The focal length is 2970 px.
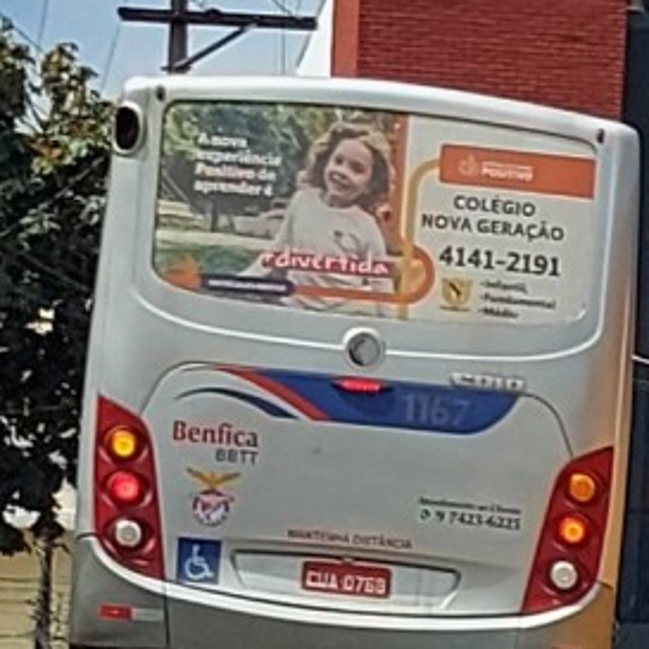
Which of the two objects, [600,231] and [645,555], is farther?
[645,555]

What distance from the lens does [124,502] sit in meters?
12.3

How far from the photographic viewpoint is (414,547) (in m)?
12.3

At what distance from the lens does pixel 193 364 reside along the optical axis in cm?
1233

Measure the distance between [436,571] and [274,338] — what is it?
118 cm

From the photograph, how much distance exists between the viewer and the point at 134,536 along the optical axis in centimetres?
1233

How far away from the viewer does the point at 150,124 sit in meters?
12.4

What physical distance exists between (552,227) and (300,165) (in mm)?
1088

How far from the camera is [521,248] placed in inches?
489

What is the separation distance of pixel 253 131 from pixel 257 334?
0.85 m

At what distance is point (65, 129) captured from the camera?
34211 mm

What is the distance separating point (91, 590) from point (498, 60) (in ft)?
67.8

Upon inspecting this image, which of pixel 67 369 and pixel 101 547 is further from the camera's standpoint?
pixel 67 369

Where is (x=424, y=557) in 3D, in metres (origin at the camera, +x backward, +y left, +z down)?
(-12.37, -0.42, 0.97)

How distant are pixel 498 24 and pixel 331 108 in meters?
20.3

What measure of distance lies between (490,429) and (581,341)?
537 mm

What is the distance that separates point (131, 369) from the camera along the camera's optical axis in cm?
1238

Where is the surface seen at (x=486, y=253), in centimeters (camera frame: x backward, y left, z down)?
(-1242, -68, -30)

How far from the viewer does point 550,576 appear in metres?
12.4

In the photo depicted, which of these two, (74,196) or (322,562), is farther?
(74,196)

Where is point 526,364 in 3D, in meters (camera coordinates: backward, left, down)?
(-12.39, -0.84, 0.17)
